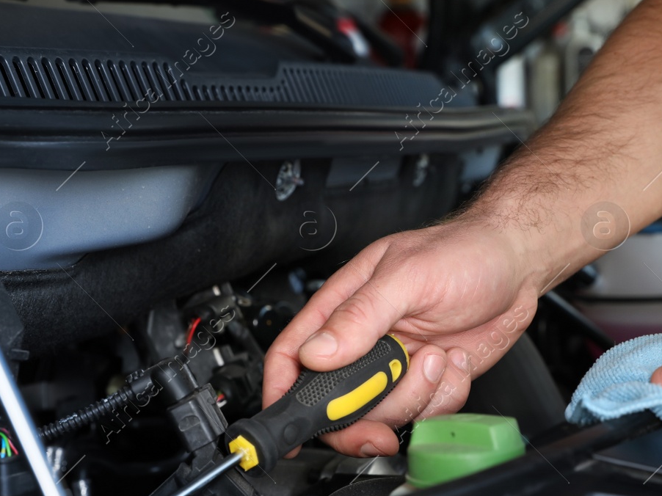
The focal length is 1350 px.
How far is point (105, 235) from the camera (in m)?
0.79
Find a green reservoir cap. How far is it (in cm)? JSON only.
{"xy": [460, 447], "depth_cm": 70.9}
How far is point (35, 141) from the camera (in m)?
0.72
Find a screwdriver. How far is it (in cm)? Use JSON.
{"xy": [318, 406], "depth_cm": 74.7}
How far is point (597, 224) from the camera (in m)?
0.99
